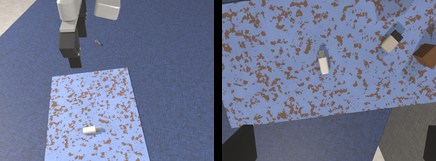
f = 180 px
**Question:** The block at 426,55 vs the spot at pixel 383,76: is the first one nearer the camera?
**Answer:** Yes

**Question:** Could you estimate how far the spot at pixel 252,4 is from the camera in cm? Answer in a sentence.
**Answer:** From the viewpoint of this photo, the spot at pixel 252,4 is 35.8cm away.

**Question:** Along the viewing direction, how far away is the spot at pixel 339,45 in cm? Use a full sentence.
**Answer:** The distance from the camera to the spot at pixel 339,45 comes out to 38.2cm.

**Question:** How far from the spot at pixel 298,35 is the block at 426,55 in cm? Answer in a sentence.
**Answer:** A string stretched from the block at 426,55 to the spot at pixel 298,35 would measure 26.2cm.

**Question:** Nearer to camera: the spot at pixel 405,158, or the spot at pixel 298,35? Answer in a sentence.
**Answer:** The nearer to the camera, of the spot at pixel 405,158 and the spot at pixel 298,35, is the spot at pixel 298,35.

